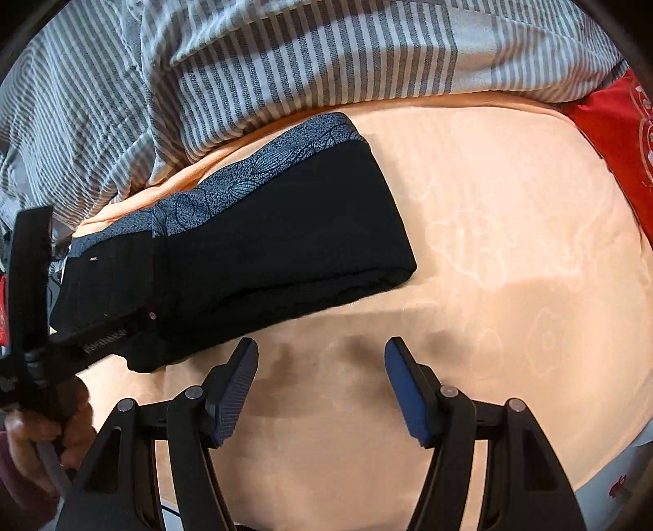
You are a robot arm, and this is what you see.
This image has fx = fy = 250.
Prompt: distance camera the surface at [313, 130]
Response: 19 cm.

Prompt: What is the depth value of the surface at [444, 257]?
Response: 18 cm.

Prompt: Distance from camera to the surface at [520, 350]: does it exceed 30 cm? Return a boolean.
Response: False

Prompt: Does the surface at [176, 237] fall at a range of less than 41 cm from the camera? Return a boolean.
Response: True

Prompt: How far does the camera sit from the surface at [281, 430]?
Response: 17 cm.

